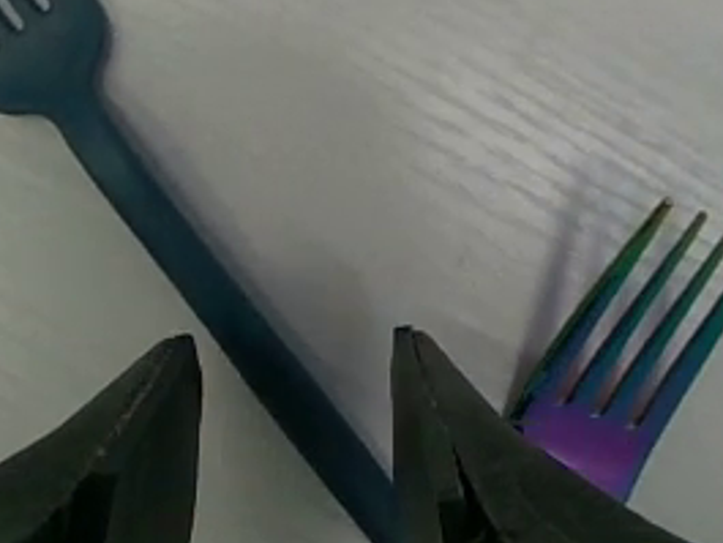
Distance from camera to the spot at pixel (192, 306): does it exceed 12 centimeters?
Yes.
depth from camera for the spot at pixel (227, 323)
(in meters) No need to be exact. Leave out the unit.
0.17
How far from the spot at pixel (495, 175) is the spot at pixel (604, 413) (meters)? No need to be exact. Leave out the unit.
0.04
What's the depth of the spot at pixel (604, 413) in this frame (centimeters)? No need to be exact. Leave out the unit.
17
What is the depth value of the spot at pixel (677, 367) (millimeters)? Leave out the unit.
173
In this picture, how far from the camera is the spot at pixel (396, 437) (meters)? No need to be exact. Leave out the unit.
0.13
